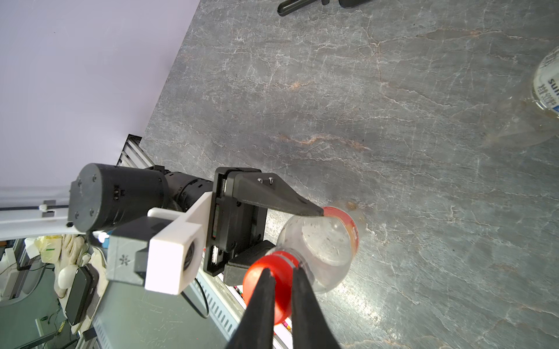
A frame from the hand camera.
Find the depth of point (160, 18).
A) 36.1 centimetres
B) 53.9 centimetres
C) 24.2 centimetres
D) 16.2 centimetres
B
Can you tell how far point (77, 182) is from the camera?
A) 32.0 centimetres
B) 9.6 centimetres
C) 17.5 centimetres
C
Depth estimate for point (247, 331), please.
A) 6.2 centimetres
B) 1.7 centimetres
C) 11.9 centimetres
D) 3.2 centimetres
A
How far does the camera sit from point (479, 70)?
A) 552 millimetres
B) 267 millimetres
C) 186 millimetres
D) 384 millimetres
B
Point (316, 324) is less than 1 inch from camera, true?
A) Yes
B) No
B
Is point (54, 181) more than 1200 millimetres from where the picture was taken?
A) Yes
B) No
B
